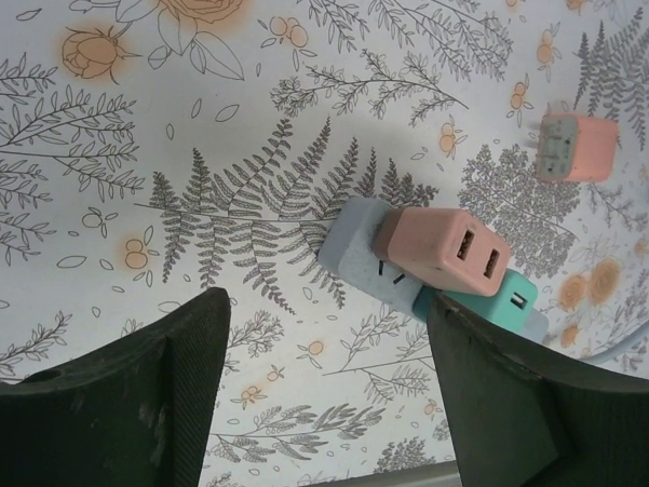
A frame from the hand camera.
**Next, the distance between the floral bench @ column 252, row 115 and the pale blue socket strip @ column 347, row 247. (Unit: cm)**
7.6 cm

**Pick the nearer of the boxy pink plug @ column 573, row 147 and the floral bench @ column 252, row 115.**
the floral bench

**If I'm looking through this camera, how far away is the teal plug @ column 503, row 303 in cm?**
18.9 cm

